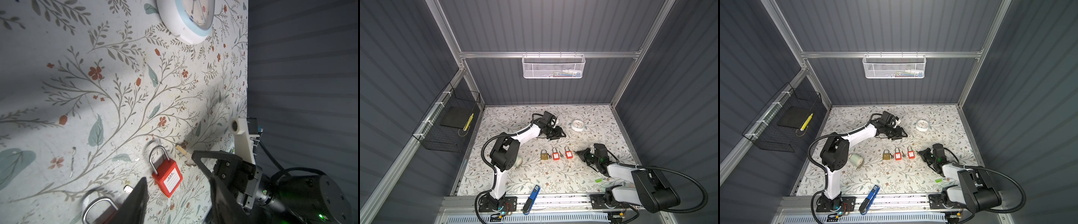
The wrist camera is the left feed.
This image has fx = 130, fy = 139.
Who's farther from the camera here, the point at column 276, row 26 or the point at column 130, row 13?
The point at column 276, row 26
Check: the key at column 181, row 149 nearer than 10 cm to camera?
No
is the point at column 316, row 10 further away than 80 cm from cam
No
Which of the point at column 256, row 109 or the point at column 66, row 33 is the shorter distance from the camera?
The point at column 66, row 33
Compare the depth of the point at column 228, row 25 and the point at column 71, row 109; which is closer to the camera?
The point at column 71, row 109
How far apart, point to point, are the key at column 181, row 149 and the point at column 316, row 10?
About 51.4 cm
